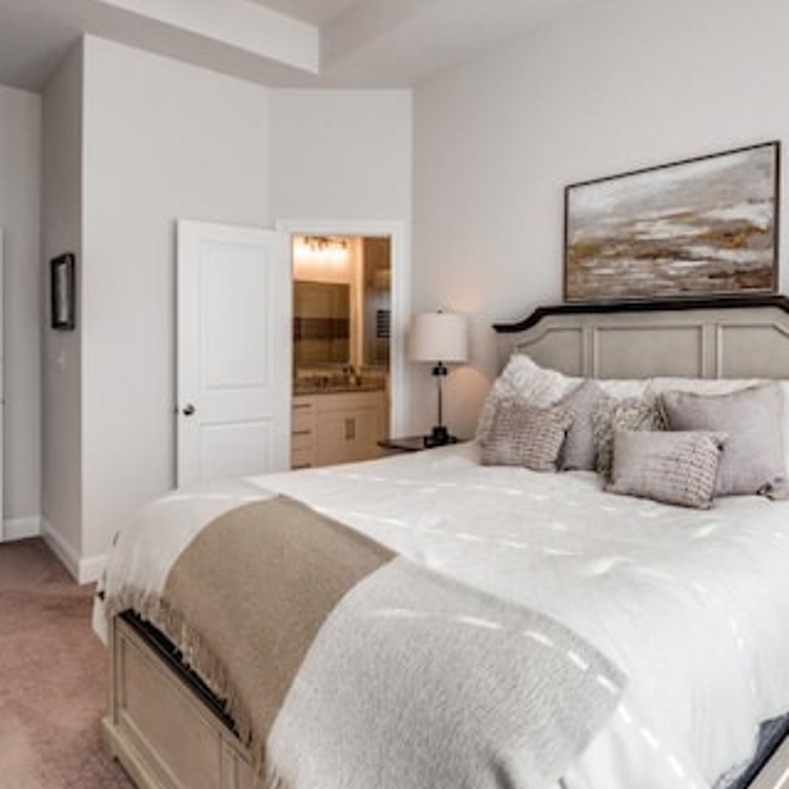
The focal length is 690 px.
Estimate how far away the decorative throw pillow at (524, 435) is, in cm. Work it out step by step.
Edge pixels: (484, 430), (564, 442)
Actual size ~ 31.7 cm
Apparent size = sqrt((564 - 484)**2 + (442 - 430)**2) = 81 px
Depth = focal length * actual size / apparent size = 690 * 31.7 / 81 = 270.0 cm
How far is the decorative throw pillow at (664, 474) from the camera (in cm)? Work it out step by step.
Edge pixels: (609, 469), (719, 469)
Actual size ~ 34.9 cm
Apparent size = 719 - 609 = 110 px
Depth = focal length * actual size / apparent size = 690 * 34.9 / 110 = 218.9 cm
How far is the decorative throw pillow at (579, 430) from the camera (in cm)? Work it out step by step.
Edge pixels: (585, 379), (572, 470)
Actual size ~ 36.0 cm
Apparent size = sqrt((585 - 572)**2 + (470 - 379)**2) = 92 px
Depth = focal length * actual size / apparent size = 690 * 36.0 / 92 = 270.0 cm
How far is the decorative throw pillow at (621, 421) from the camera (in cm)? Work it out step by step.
Edge pixels: (609, 397), (609, 478)
Actual size ~ 31.0 cm
Apparent size = 478 - 397 = 81 px
Depth = focal length * actual size / apparent size = 690 * 31.0 / 81 = 264.1 cm
